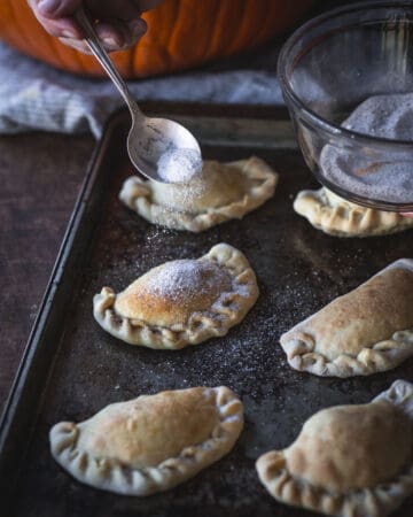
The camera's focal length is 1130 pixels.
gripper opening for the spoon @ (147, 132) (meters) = 0.030
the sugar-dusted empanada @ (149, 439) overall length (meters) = 0.105
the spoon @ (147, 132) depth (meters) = 0.738
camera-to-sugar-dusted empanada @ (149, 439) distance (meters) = 0.631
